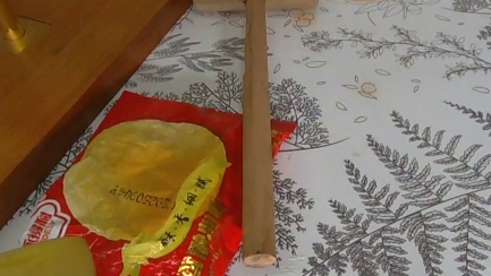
**Question:** What is the remaining forward travel for the fingers to reach the small wooden mallet at [253, 100]? In centimeters, please.
**Answer:** 10.6

**Question:** What is the remaining forward travel for the fingers to reach the red snack packet at [158, 214]? In centimeters, please.
**Answer:** 5.4

**Question:** Where's the small wooden mallet at [253, 100] relative to the claw, left or right?
**Answer:** left

